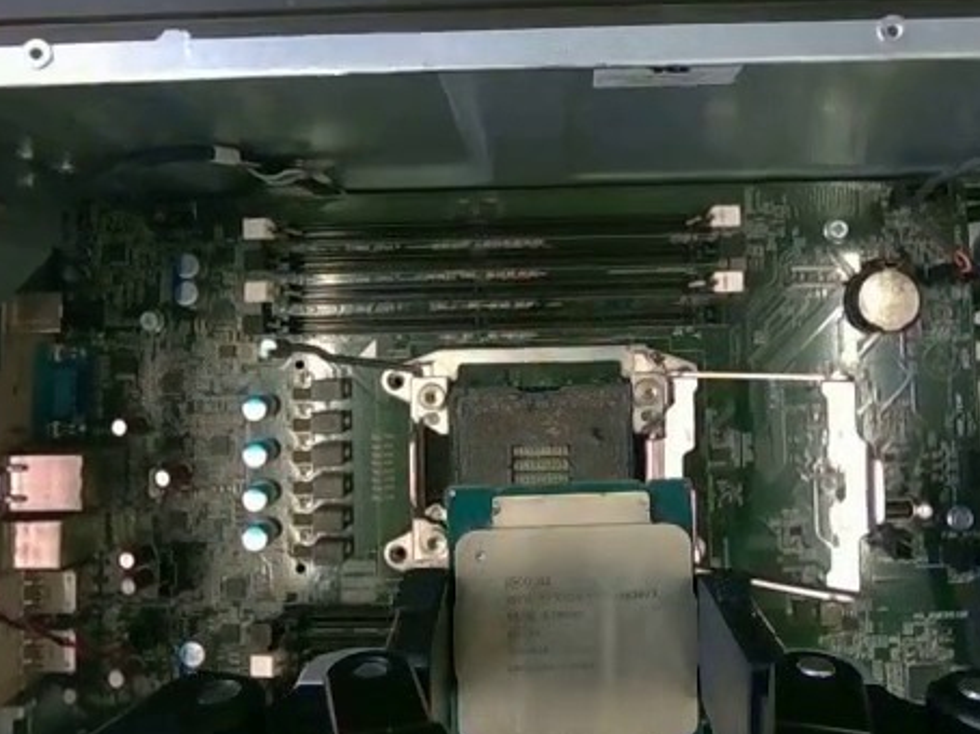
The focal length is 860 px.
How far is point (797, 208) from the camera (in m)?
0.28
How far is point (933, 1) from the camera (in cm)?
13.5
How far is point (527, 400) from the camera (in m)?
0.28
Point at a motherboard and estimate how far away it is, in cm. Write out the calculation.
Pixel: (277, 378)
Endpoints: (24, 447), (976, 439)
Apparent size = sqrt((976 - 24)**2 + (447 - 439)**2) = 952 px
Real size ~ 30.0 cm
Distance from the camera = focal length * real size / apparent size = 860 * 30.0 / 952 = 27.1 cm
